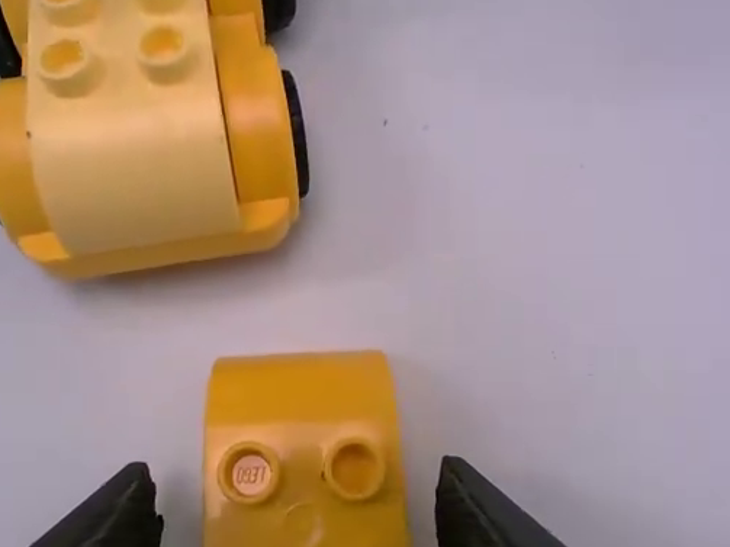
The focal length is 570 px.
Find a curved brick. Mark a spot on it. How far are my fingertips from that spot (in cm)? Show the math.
Where the fingertips would meet: pixel (297, 492), depth ≈ 9.5 cm
Curved brick: pixel (304, 408), depth ≈ 9.1 cm
Forward = object depth - fingertip depth = 9.1 - 9.5 = -0.4 cm
Right of the fingertips ≈ 0.1 cm
Down from the fingertips ≈ -1.5 cm
Distance = √(forward² + right² + down²) = √((-0.4)² + 0.1² + (-1.5)²) = 1.6 cm
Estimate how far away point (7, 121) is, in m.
0.10
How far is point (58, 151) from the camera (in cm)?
9.4
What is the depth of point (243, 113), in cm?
9.9
